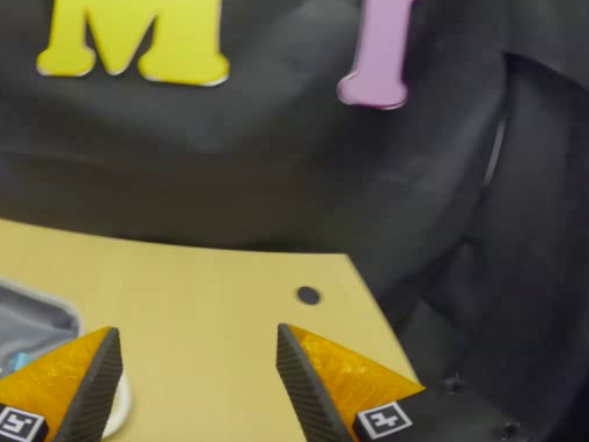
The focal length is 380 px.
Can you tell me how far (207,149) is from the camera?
1.992 feet

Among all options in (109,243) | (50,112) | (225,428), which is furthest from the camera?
(109,243)

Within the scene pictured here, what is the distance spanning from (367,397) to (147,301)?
20.84 inches

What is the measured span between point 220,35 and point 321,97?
21.3 cm

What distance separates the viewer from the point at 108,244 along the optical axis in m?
0.646

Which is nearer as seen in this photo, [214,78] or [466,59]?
[214,78]

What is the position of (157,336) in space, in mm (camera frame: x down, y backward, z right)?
(204, -493, -192)

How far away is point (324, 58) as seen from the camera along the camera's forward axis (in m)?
0.562

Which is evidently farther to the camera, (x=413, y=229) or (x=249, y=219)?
(x=413, y=229)

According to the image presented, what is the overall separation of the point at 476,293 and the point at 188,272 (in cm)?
80.3

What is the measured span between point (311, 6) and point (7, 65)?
0.584 metres

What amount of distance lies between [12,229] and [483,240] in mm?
1159

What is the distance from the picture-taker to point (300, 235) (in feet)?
2.553

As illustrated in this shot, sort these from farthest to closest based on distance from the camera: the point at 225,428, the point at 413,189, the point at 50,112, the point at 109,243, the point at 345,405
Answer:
the point at 413,189 → the point at 109,243 → the point at 50,112 → the point at 225,428 → the point at 345,405

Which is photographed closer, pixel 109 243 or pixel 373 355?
pixel 373 355

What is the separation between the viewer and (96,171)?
1.932 ft

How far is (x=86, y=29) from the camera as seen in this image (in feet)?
1.473

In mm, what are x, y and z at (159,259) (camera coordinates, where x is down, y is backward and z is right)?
(90, -656, -255)

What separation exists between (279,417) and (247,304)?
24.8cm

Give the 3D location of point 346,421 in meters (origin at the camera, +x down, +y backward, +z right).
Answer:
(0.066, -0.090, 0.020)

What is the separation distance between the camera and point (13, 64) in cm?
45.1

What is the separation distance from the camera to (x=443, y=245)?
3.105ft

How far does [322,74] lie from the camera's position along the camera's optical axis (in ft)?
1.891
